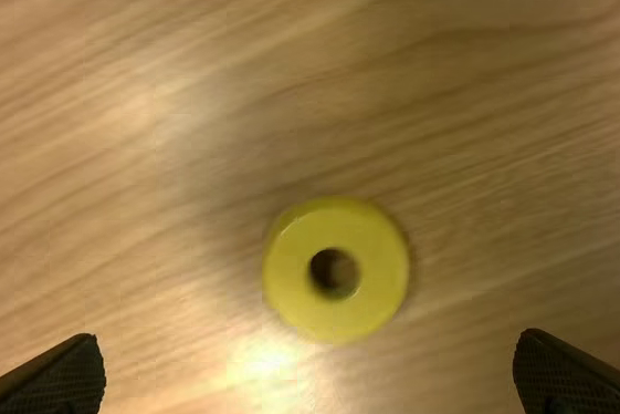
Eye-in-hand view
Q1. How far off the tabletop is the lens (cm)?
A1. Roughly 15.1 cm

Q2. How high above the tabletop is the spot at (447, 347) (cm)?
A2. Roughly 0.0 cm

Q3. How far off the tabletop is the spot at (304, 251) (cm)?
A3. Roughly 2.0 cm

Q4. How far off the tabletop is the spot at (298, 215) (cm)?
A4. Roughly 1.8 cm

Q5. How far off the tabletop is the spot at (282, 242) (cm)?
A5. Roughly 1.9 cm

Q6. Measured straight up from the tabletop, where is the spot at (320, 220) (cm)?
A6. Roughly 1.9 cm

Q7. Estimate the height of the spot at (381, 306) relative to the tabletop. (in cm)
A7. Roughly 2.0 cm

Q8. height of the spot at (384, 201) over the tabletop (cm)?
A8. Roughly 0.0 cm

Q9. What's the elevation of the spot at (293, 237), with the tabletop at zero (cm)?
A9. Roughly 1.9 cm

